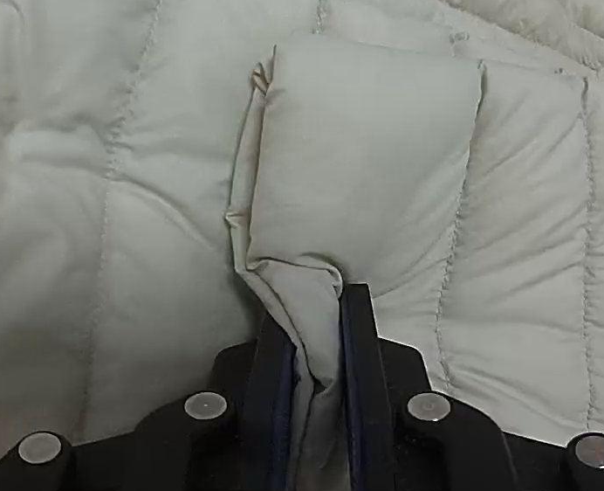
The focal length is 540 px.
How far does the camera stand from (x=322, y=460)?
0.098 m

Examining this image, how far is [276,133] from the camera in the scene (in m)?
0.106

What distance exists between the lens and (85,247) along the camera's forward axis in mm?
113

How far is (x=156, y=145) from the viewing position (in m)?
0.120

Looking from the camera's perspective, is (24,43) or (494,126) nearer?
(24,43)

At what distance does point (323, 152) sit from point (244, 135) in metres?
0.022

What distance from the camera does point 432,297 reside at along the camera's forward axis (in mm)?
118

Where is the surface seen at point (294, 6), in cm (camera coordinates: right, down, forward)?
(-0.2, -5.9, 12.5)

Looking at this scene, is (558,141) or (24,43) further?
(558,141)

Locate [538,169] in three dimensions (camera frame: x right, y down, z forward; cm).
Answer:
(5.9, -1.8, 12.5)

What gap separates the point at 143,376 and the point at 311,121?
2.55 inches

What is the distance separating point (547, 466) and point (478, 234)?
0.063 metres

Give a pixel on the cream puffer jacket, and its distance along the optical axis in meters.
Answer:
[106, 126], 0.116 meters

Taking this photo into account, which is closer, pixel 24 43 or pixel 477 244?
pixel 24 43

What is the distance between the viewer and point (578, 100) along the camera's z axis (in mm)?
132

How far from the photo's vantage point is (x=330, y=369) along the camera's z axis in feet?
0.331

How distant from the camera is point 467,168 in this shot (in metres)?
0.118

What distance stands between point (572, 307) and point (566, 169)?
0.037m
